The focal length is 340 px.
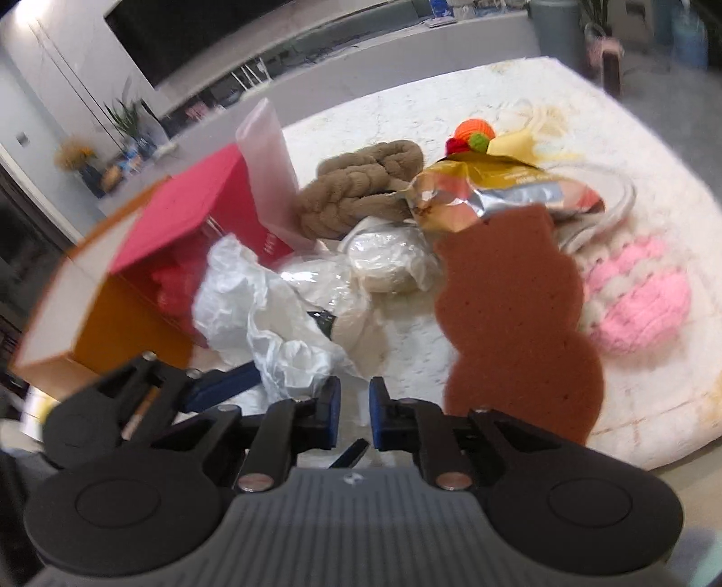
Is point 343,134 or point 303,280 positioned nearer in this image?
point 303,280

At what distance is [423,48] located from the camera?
4.012 feet

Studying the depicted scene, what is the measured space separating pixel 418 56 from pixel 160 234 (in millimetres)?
1607

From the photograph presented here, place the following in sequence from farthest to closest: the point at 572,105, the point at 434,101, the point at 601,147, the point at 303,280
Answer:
the point at 434,101
the point at 572,105
the point at 601,147
the point at 303,280

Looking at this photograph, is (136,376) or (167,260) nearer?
(136,376)

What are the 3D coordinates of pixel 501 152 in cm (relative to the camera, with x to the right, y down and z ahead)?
(12.1, -13.1, 24.9)

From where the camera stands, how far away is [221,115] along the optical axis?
152.5 centimetres

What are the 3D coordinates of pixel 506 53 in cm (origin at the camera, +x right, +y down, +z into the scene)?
(71.1, -121.3, 117.5)

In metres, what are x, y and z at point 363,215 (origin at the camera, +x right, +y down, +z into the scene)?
(0.003, -0.062, 0.227)

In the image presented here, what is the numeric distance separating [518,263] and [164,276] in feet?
0.753

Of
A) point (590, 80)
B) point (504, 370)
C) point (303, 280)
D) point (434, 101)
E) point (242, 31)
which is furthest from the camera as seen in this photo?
point (242, 31)

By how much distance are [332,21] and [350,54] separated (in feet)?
1.098

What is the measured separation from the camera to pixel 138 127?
1.639 m

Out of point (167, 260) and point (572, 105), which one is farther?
point (572, 105)

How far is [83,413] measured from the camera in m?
0.108

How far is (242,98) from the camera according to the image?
1.492 metres

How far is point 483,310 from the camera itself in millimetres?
140

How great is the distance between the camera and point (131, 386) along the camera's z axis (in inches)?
5.44

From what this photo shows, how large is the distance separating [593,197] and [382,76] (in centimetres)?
161.1

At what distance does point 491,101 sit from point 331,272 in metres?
0.340

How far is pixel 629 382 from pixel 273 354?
0.598 feet

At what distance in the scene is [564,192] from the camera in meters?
0.146

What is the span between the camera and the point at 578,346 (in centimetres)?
11.8
